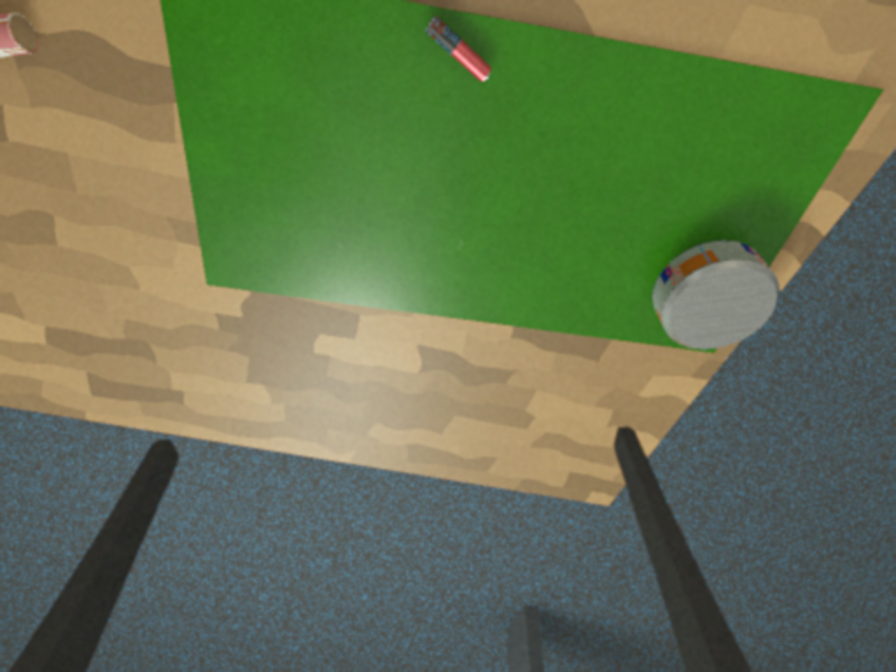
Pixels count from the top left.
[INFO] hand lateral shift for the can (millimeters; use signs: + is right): +215
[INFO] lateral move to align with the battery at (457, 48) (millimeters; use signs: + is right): +23
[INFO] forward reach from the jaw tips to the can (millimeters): 254
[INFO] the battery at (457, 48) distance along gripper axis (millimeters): 279
